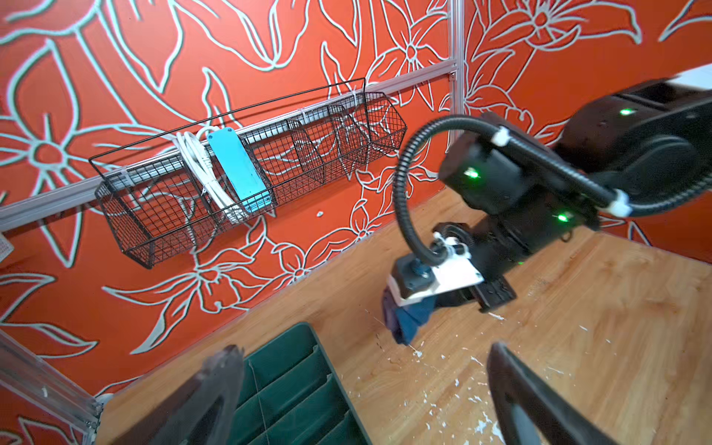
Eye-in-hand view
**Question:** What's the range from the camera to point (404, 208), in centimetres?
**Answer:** 17.8 cm

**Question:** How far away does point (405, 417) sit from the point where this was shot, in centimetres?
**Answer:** 40.0 cm

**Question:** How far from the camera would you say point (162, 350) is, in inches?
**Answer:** 23.3 in

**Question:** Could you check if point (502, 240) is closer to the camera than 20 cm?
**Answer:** No

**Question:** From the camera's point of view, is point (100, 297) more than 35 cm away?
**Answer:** Yes

